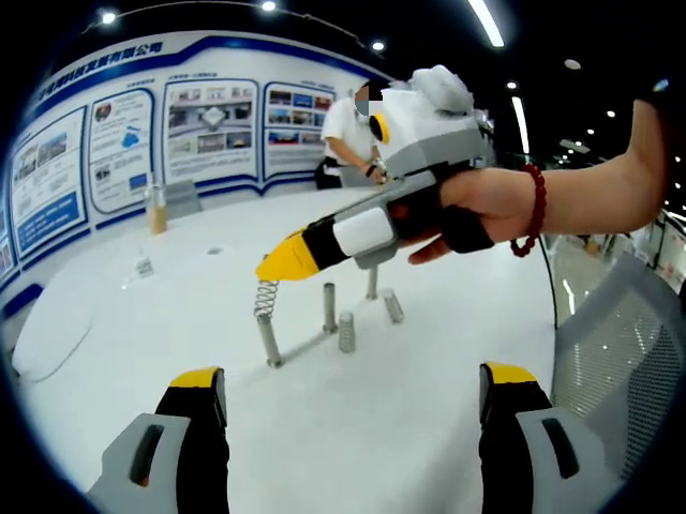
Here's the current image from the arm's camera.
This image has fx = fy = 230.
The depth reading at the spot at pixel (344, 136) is 1.356 m.
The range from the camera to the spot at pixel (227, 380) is 0.169 m.
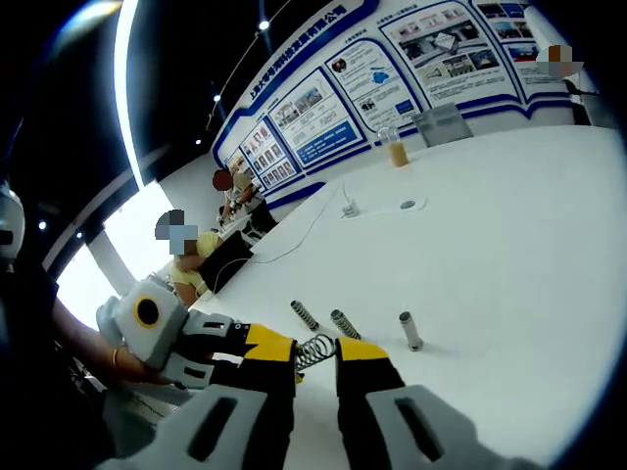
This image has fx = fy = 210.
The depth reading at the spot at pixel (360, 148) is 2.243 m.
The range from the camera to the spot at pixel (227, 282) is 0.697 m.
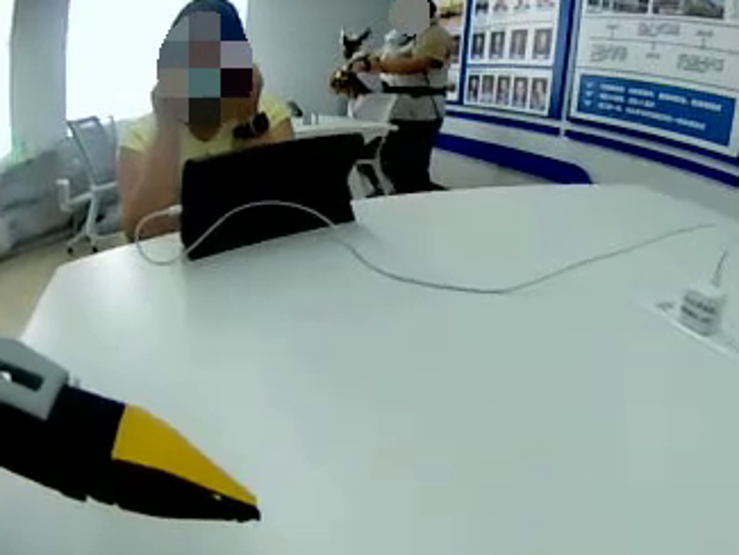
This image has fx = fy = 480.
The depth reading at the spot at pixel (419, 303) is 0.406 m.
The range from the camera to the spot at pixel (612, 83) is 2.258 m.
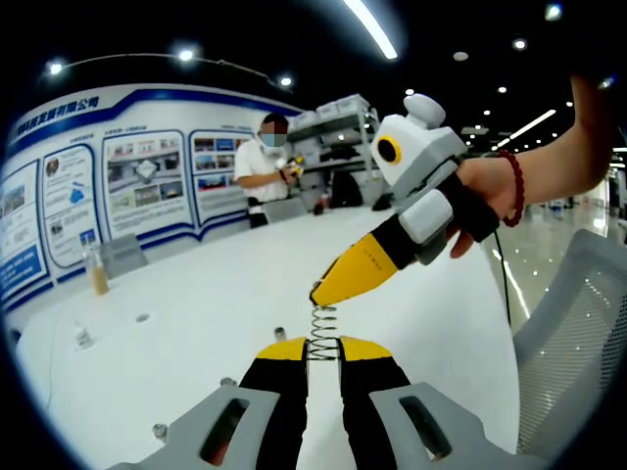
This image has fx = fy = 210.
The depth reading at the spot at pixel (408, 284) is 0.364 m.
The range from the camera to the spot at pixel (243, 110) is 2.305 m.
